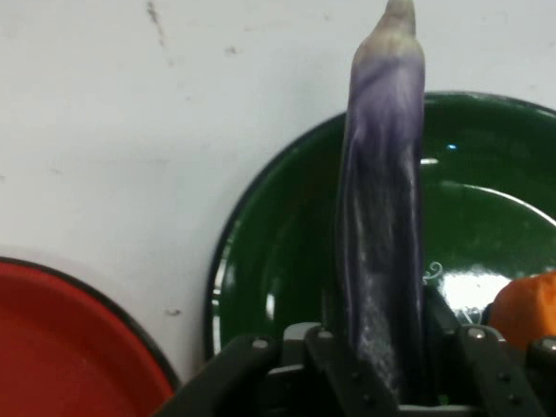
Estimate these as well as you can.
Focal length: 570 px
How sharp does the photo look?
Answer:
Somewhat soft and slightly blurry
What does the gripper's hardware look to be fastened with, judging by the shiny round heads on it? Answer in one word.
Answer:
Screws
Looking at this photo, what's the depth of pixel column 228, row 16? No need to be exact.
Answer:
35 cm
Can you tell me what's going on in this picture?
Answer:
A dark robotic gripper is at a long purple eggplant over a green plate on a white surface, with part of a red dish and an orange object also in view.
